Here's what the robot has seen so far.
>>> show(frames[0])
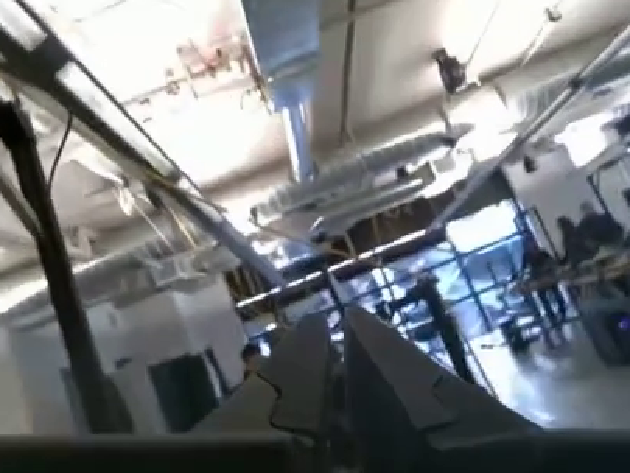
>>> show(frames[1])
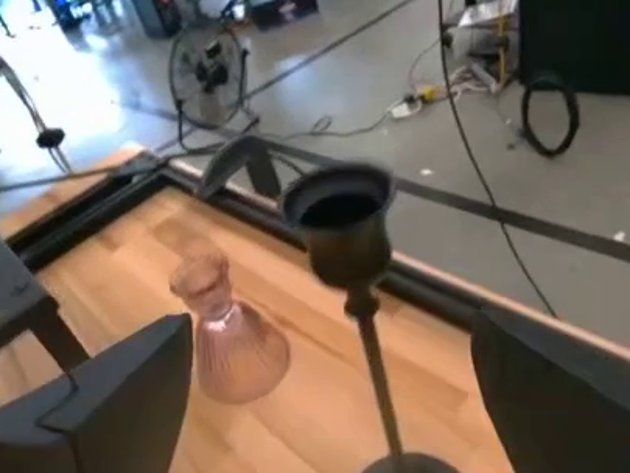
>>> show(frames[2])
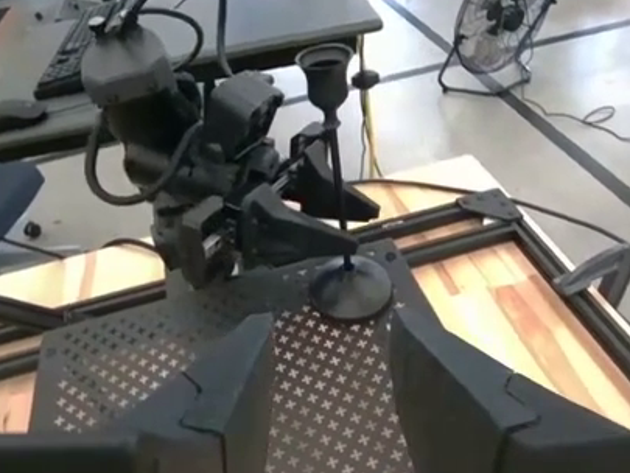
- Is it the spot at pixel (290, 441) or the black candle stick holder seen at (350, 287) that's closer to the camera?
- The spot at pixel (290, 441), it seems.
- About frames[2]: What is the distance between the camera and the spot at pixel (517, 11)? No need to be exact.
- It's 2.4 m away.
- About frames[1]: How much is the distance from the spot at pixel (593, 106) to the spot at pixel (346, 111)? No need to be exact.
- About 1.1 m apart.
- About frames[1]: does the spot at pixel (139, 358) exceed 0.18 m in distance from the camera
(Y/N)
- N
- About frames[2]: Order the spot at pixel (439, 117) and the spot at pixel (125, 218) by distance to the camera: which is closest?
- Going with the spot at pixel (125, 218).
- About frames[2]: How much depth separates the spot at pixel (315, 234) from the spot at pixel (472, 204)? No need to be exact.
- Around 0.3 m, I think.
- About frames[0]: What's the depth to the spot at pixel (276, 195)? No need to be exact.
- I'd estimate 4.6 m.
